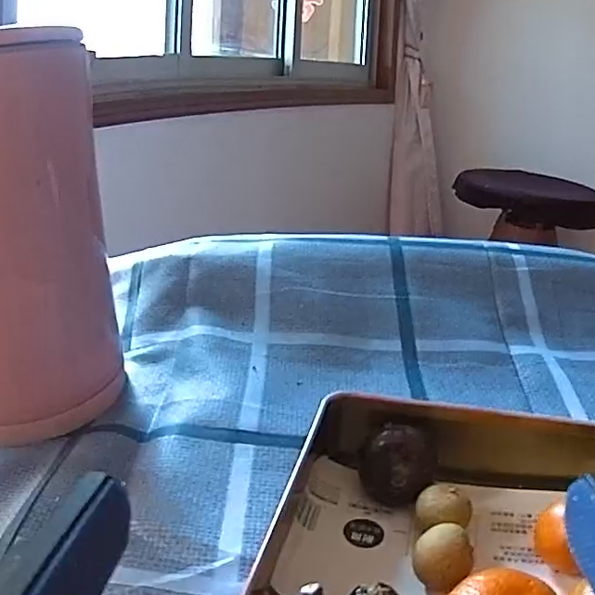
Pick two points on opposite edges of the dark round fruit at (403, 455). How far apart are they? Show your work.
Actual size ≈ 4.2 cm
Edges: (367, 494), (426, 432)
Size in pixels = √((426 - 367)² + (494 - 432)²) = 86 px
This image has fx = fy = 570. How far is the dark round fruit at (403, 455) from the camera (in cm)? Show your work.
Depth = focal length · actual size / size in pixels = 570 · 4.2 / 86 = 27.8 cm
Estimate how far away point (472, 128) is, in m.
2.535
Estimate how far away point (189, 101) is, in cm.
133.5
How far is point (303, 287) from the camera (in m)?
0.428
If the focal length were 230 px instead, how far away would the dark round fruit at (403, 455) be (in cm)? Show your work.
Depth = focal length · actual size / size in pixels = 230 · 4.2 / 86 = 11.2 cm
